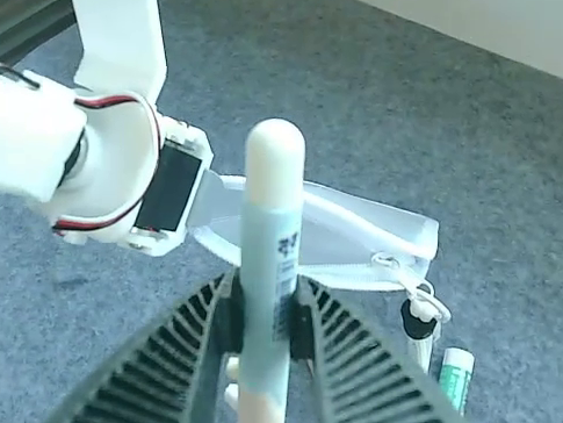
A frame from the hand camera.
**how far is it the surface at (177,69) to the surface at (116,163)
Use cm. No need to be exact. Number only.**
44

**how far is it the surface at (163,109) to the surface at (6,279)
Use cm. No need to be exact. Number only.**
22

**how far is it the surface at (7,273) to the surface at (376,76)
Use cm. No need to be exact. Number only.**
39

**Need depth of the surface at (376,76) from the camera. Use cm. No need to be exact. Number only.**
53

